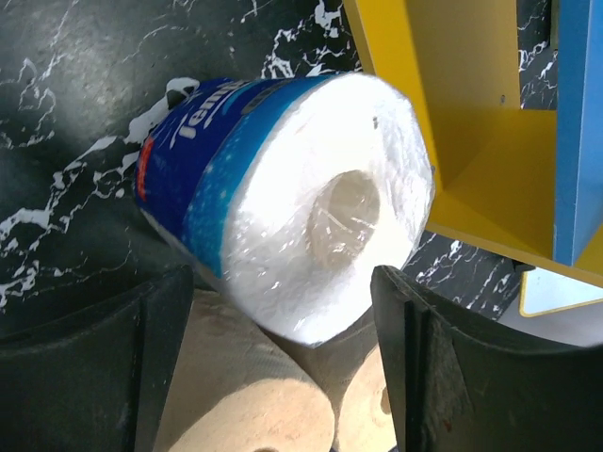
Operator: If some code reports x(the white roll at pixel (330, 201)) > x(the fat tan roll at pixel (239, 395)) for this photo, which way across the image, left or right, does its x-axis run? Return JSON.
Robot: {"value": "right"}
Operator: Suppose the wrist-camera picture is spun 180 degrees. Of the white roll at pixel (330, 201) or the fat tan roll at pixel (239, 395), which ends up closer to the image's bottom? Return JSON.
Robot: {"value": "the white roll"}
Operator: Turn the image a quarter turn counterclockwise. Which of the white roll at pixel (330, 201) or the fat tan roll at pixel (239, 395) would then be further left? Return JSON.
Robot: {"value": "the white roll"}
Operator: A box must be placed so both the fat tan roll at pixel (239, 395) and the white roll at pixel (330, 201) are to its left in the image. Which one should it sit just beside, the white roll at pixel (330, 201) or the fat tan roll at pixel (239, 395)? Return JSON.
Robot: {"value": "the white roll"}
